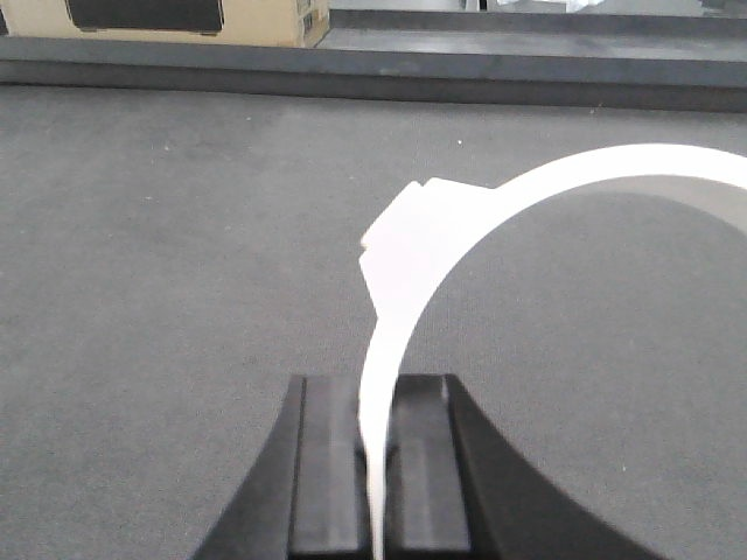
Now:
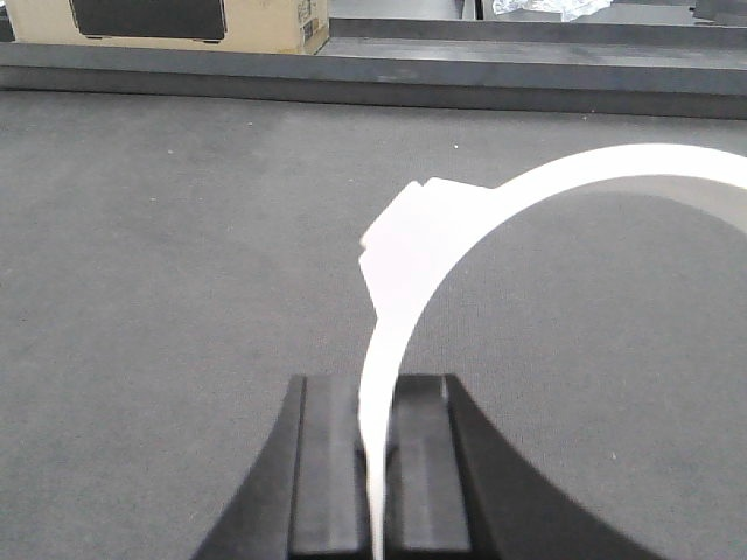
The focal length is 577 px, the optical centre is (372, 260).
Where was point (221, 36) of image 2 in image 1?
[218, 28]
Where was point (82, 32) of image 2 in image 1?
[76, 24]
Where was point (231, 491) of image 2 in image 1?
[229, 501]
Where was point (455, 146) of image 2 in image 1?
[459, 142]
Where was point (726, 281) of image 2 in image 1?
[738, 279]
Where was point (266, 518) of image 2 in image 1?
on the gripper
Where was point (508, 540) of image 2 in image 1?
on the gripper
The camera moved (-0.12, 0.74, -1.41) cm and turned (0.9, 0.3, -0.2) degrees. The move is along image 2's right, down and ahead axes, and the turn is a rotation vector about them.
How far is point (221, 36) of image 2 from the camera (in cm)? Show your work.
In image 1: (218, 28)
Lens distortion: small
Without the rotation = (218, 28) rotated by (-0.9, -0.3, 0.2) degrees = (217, 38)
Disparity in x = 217 − 221 = -4 px, too small to triangulate
Depth by eye ≈ 98.2 cm
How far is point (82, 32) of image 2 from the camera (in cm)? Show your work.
In image 1: (76, 24)
Lens distortion: small
Without the rotation = (76, 24) rotated by (-0.9, -0.3, 0.2) degrees = (75, 33)
Disparity in x = 75 − 82 = -7 px, too small to triangulate
Depth by eye ≈ 99.6 cm
